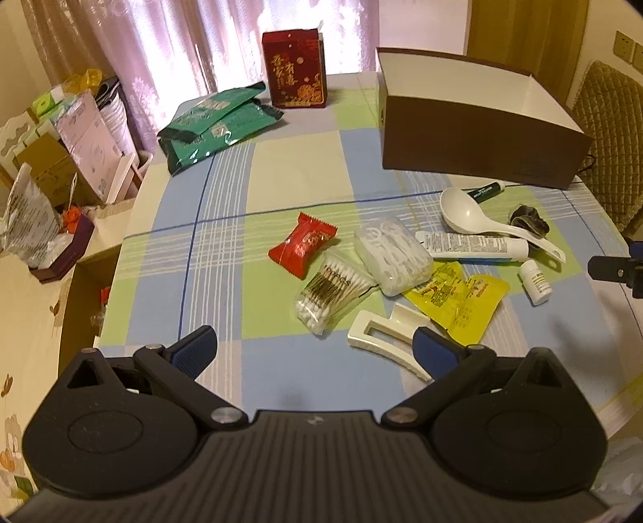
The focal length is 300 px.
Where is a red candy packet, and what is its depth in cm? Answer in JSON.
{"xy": [301, 249], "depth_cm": 32.2}
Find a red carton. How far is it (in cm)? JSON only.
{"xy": [295, 75], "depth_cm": 48.5}
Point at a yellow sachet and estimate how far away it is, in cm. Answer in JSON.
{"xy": [458, 297], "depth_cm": 26.6}
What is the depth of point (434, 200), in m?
0.38
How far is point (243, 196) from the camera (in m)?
0.41
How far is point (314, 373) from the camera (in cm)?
26.3
